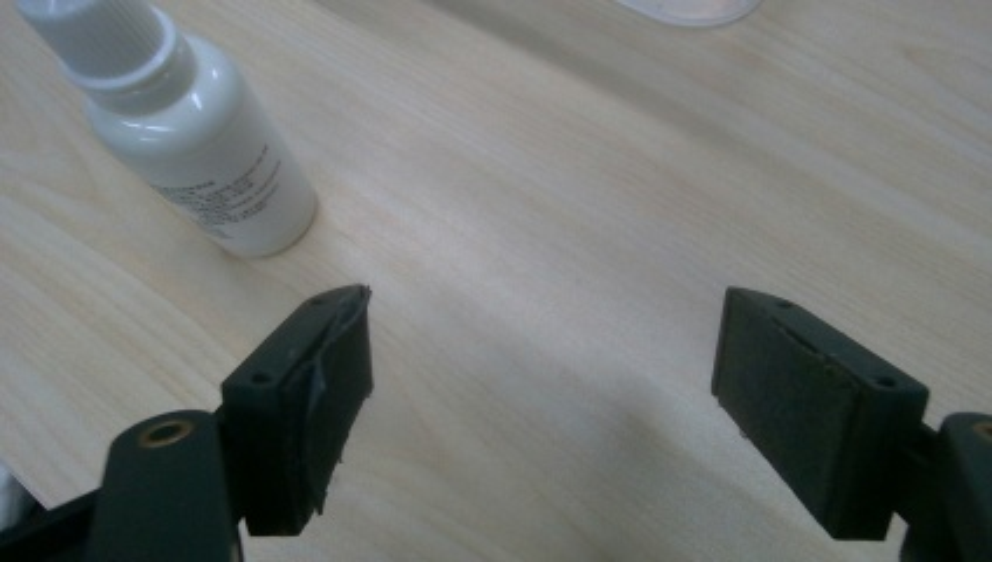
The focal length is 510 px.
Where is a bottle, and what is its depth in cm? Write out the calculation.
Location: (195, 129)
Endpoints: (119, 159), (223, 54)
Span in the image = sqrt((223 - 119)**2 + (159 - 54)**2) = 148 px
Physical span ~ 2.9 cm
Depth = focal length * physical span / span in the image = 510 * 2.9 / 148 = 10.0 cm
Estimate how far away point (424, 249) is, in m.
0.141
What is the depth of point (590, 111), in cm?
15.7
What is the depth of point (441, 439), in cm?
12.3
